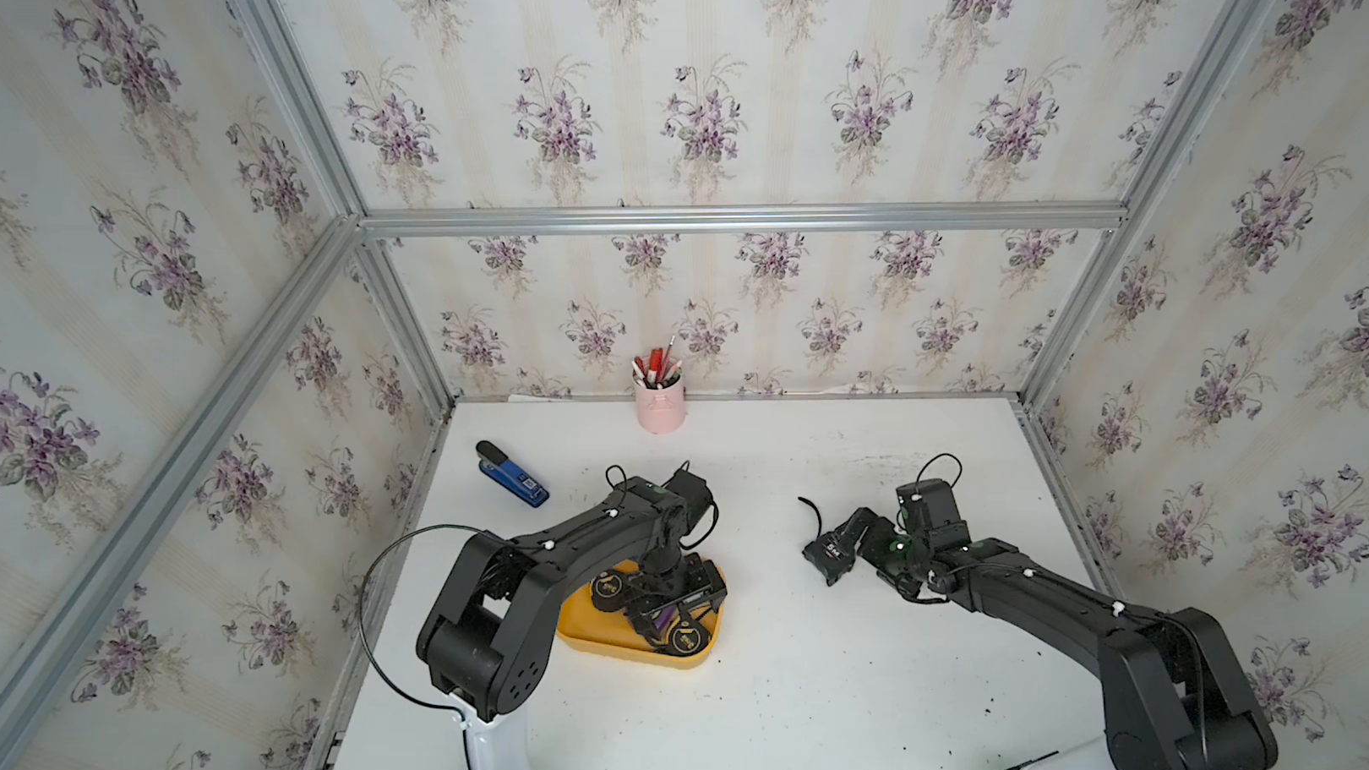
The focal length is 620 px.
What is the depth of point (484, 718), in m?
0.511
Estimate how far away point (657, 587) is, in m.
0.788
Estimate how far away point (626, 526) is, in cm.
62.3
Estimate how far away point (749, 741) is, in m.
0.826
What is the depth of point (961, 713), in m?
0.850
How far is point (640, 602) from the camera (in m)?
0.814
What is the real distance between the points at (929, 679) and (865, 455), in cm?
41.3
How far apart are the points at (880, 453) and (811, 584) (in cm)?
30.8
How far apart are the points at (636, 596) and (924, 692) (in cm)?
42.7
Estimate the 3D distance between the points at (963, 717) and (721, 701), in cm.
33.3
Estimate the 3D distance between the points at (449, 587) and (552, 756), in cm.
50.2
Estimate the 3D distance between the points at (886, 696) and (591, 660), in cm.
42.0
